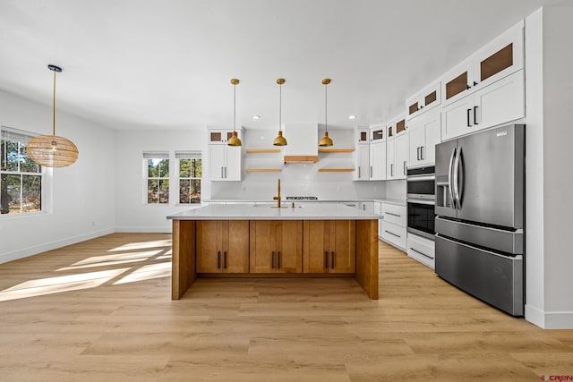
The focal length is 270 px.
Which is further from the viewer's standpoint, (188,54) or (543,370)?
(188,54)

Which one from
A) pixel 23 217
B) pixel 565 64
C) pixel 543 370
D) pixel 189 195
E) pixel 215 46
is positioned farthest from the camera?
pixel 189 195

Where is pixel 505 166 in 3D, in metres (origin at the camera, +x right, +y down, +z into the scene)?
(1.87, -0.21, 2.34)

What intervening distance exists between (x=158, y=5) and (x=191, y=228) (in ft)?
6.84

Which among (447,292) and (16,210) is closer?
(447,292)

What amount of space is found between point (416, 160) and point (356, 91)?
134 centimetres

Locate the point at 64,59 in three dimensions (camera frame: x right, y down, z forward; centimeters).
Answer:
(-249, -147, 306)

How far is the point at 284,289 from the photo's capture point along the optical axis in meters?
2.99

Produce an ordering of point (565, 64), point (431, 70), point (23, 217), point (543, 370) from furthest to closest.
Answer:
point (23, 217) → point (431, 70) → point (565, 64) → point (543, 370)

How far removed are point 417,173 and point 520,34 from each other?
77.3 inches

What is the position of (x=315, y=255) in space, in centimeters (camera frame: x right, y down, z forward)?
(34, 75, 319)

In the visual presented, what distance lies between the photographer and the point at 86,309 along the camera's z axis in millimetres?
2475

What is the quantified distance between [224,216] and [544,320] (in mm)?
2748

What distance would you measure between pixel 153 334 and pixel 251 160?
15.7 feet

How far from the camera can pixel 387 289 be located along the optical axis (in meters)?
3.01

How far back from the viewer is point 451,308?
99.7 inches

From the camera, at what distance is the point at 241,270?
317 centimetres

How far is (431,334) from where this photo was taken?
2076mm

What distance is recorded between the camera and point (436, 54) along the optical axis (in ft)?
9.58

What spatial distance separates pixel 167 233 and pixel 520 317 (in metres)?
6.47

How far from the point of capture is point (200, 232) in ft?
10.5

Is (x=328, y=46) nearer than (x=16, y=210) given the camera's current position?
Yes

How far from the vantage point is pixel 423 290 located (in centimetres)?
298
